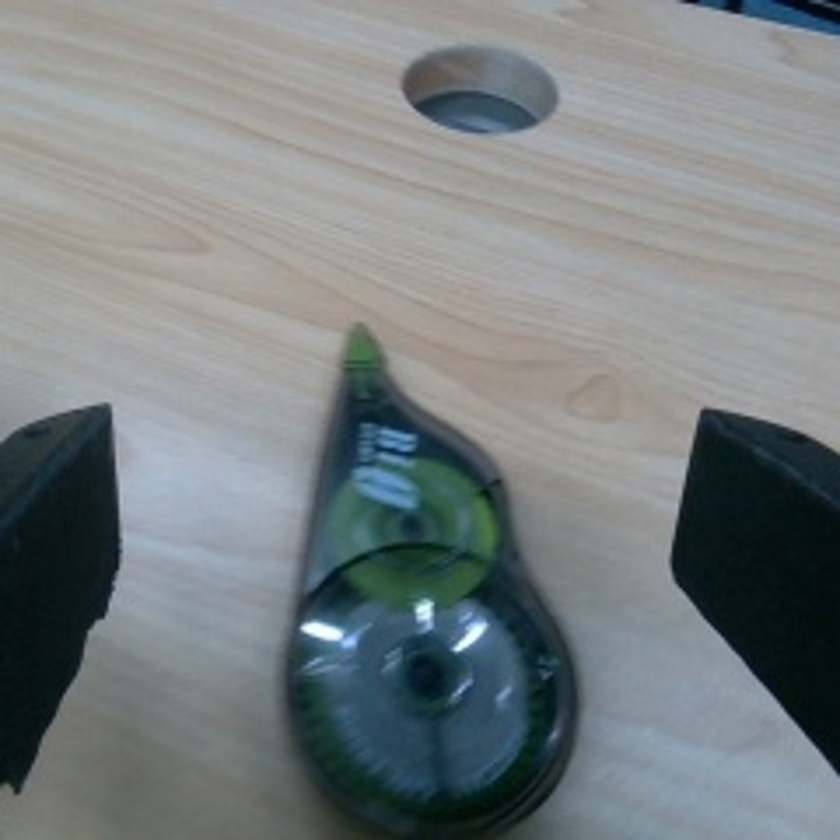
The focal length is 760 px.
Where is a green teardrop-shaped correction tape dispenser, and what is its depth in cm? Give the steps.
Location: (428, 670)
Edges: (307, 569), (545, 607)
Apparent span = sqrt((545 - 307)**2 + (607 - 569)**2) = 241 px
Physical span ~ 4.2 cm
Distance from the camera = focal length * physical span / apparent span = 760 * 4.2 / 241 = 13.2 cm
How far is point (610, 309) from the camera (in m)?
0.19
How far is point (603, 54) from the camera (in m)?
0.26
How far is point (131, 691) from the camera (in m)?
0.14
